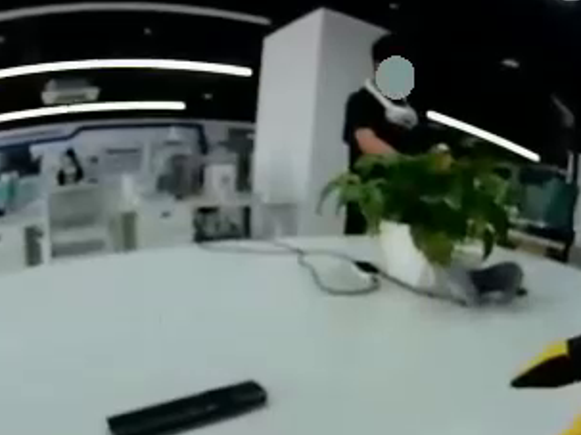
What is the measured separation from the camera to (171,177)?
365.8 centimetres

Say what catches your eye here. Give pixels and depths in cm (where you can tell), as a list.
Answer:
- black remote control [186, 412]: 31.0 cm
- potted plant [436, 211]: 72.3 cm
- cable [346, 278]
- person [378, 125]

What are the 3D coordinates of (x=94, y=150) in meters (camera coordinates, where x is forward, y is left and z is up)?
(4.408, 2.266, 0.926)

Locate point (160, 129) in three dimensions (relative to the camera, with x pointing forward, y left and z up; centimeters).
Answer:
(462.3, 151.9, 111.7)

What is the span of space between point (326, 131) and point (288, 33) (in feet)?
3.719

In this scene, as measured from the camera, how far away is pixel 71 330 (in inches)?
20.03

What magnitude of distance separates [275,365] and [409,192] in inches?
17.84

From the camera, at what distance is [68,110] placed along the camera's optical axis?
14.007 feet

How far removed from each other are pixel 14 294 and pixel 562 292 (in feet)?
4.251

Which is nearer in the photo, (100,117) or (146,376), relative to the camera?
(146,376)

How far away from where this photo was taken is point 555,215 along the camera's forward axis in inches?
67.03

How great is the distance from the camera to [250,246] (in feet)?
3.808

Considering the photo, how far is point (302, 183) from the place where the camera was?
341.3cm

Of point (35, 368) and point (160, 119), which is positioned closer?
point (35, 368)

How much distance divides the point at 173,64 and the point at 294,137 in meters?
1.969

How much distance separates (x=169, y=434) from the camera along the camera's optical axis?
291 millimetres

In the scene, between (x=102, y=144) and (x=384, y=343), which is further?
(x=102, y=144)

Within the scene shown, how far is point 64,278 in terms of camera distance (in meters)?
0.789
